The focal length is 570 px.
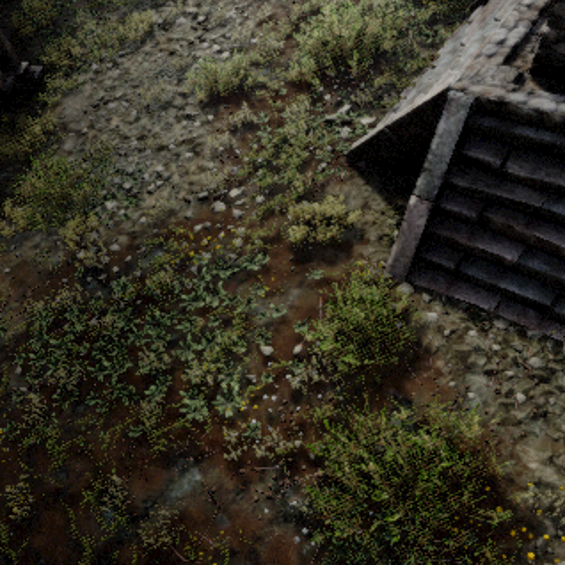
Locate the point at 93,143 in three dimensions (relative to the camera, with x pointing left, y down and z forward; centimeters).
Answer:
(338, -241, 1029)

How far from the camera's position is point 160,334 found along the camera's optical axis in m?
7.50

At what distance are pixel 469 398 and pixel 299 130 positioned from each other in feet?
16.8

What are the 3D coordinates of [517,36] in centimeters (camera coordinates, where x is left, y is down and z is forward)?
(-274, -283, 713)

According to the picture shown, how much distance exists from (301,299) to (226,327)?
105 centimetres

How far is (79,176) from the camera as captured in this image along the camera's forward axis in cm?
935

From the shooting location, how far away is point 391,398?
21.1 feet

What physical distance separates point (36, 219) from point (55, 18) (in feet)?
20.2

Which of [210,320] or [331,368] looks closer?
[331,368]

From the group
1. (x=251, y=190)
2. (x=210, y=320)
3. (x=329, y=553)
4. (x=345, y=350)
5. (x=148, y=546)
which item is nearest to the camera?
(x=329, y=553)

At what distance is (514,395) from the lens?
6.20 meters

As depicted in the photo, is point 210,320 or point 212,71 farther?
point 212,71

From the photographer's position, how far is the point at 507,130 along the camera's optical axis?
6594 millimetres

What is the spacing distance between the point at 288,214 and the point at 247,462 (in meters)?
3.73

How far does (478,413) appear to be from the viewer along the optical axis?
242 inches

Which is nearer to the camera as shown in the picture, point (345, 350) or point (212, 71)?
point (345, 350)

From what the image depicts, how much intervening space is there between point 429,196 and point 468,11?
4785 mm

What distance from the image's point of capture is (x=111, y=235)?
885 centimetres

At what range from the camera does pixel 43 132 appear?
35.2 feet

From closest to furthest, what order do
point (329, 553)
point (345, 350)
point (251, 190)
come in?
point (329, 553), point (345, 350), point (251, 190)

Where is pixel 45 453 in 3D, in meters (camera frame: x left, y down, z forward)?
(2.99, 2.17, 6.84)

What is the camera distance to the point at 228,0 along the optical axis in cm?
1212

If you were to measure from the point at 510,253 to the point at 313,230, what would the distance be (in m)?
2.64
